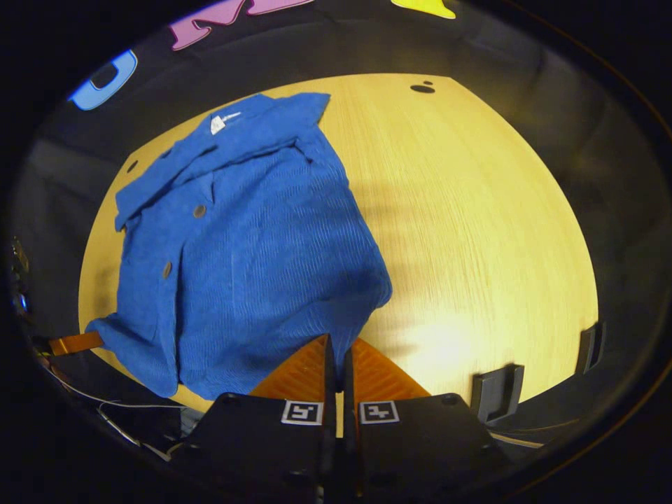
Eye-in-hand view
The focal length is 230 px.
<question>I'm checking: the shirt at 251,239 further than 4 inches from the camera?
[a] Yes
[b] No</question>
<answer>[a] Yes</answer>
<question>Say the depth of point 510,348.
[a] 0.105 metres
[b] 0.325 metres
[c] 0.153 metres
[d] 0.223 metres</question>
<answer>[c] 0.153 metres</answer>
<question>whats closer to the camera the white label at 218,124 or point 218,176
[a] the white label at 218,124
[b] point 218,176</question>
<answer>[b] point 218,176</answer>
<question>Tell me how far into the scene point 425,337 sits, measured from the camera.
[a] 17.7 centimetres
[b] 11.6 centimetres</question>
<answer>[a] 17.7 centimetres</answer>
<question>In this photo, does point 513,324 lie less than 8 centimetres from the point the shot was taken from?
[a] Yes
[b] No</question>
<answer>[b] No</answer>
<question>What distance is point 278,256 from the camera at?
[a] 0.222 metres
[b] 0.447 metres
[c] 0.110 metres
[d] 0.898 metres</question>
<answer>[a] 0.222 metres</answer>
